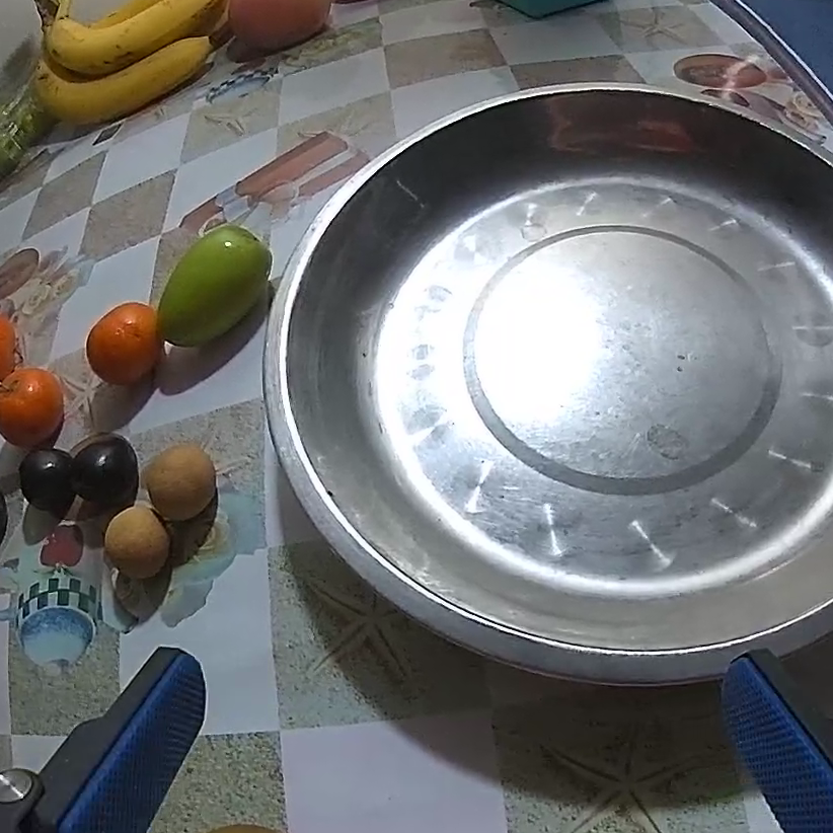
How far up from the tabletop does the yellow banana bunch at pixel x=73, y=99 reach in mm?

It's 54 millimeters tall.

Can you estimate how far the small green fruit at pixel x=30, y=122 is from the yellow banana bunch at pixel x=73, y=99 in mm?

Approximately 75 millimeters.

